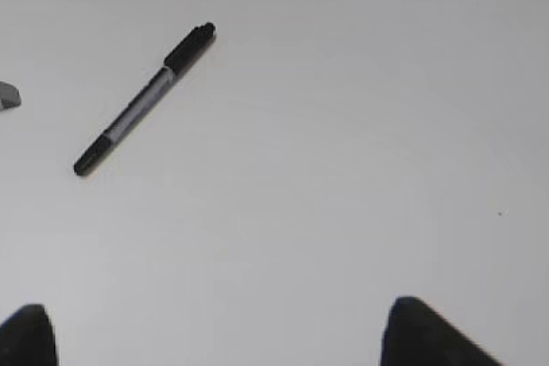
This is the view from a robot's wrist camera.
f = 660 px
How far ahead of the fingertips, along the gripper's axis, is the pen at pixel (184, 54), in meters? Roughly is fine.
0.32 meters
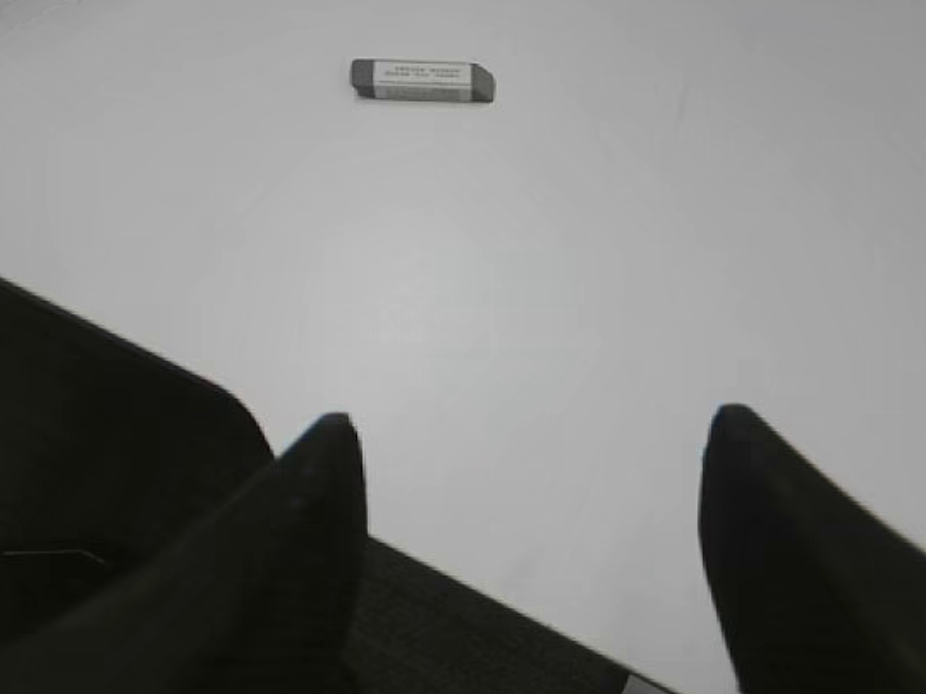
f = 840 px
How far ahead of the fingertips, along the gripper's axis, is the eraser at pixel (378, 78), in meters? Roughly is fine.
0.29 meters
